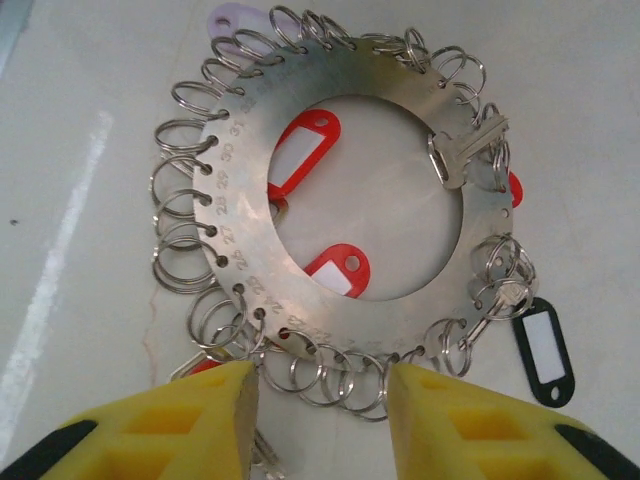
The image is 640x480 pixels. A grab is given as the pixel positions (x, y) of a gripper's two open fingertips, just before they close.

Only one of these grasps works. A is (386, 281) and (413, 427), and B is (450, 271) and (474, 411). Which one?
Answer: A

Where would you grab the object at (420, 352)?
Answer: [[396, 316], [400, 397]]

